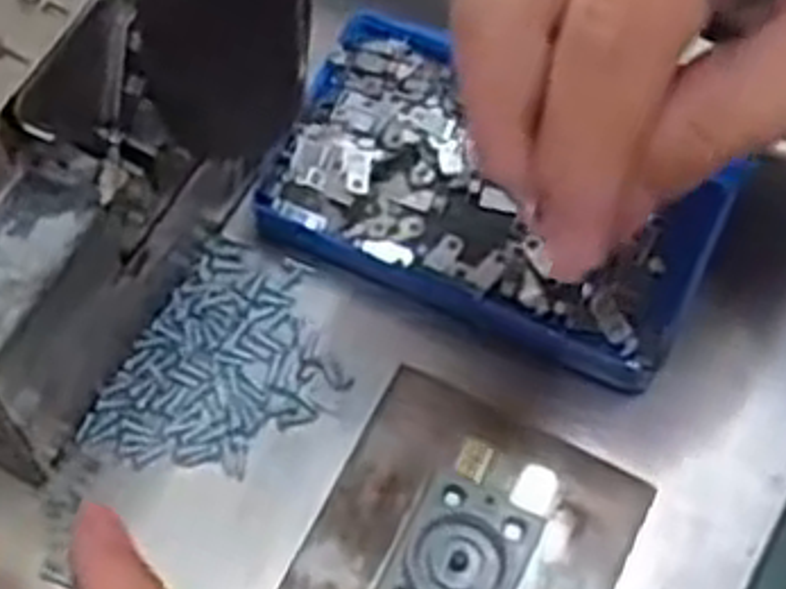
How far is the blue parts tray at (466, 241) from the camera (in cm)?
36.1
